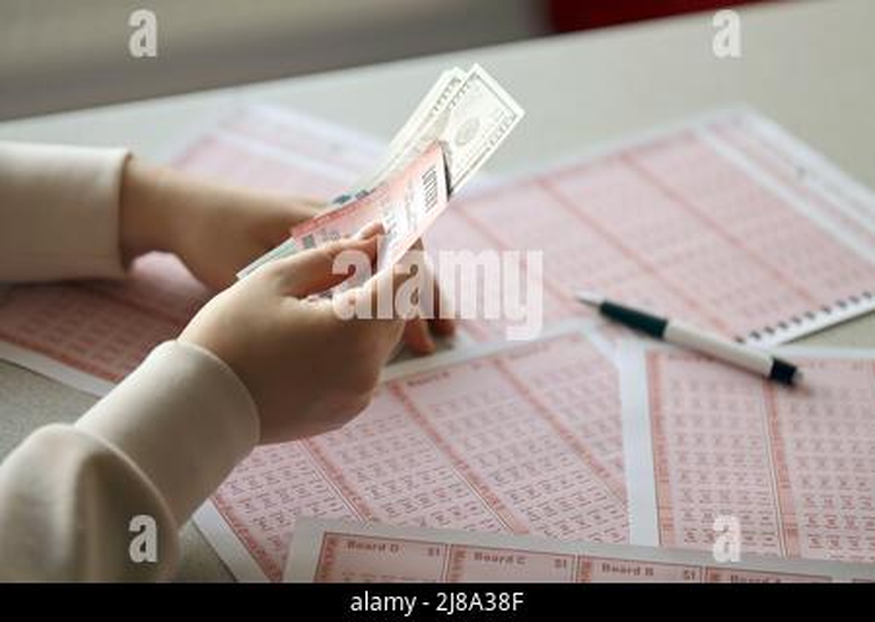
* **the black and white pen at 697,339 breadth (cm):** 1.1
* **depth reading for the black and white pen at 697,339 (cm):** 104.9
